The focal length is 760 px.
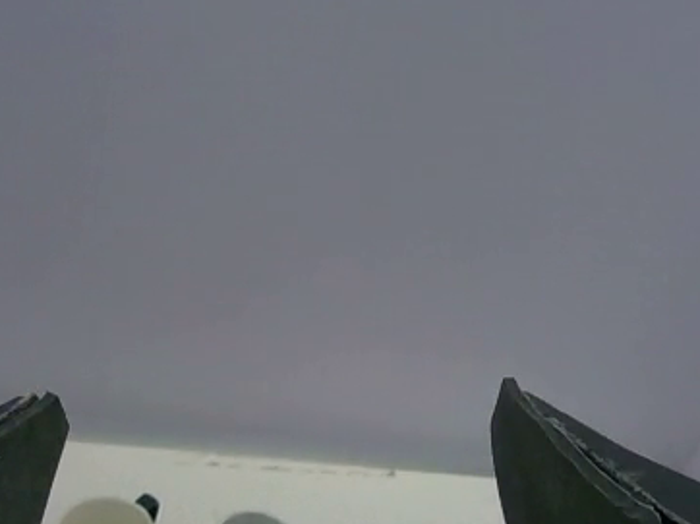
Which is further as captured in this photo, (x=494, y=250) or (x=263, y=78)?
(x=494, y=250)

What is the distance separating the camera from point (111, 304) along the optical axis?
2.598 ft

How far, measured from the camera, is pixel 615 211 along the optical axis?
878 millimetres

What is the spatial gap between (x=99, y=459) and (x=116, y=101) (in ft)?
1.295

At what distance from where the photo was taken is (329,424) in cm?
95.4

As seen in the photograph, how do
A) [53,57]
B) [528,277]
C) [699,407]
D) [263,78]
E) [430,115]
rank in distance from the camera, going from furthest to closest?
[699,407] > [528,277] > [430,115] > [263,78] > [53,57]

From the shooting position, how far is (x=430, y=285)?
2.863 feet

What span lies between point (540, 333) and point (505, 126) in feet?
0.949

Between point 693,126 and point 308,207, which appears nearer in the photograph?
point 308,207

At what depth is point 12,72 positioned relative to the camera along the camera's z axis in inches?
25.73

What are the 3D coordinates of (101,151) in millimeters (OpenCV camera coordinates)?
(-234, -103, 706)

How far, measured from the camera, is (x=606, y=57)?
0.774 metres

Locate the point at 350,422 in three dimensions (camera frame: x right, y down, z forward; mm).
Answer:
(1, 207, 960)

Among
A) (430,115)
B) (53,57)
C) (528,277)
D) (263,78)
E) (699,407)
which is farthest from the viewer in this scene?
(699,407)

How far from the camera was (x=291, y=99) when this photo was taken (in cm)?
72.2

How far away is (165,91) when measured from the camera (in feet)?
2.271

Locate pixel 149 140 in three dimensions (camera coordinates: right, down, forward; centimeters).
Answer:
(-18.9, -11.4, 71.1)

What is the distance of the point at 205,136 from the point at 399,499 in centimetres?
49.5

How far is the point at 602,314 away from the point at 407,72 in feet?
1.383

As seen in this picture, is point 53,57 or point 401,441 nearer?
point 53,57

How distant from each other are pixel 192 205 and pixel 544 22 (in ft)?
1.250

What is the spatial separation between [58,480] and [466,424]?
524mm

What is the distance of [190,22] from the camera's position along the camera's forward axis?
0.667m
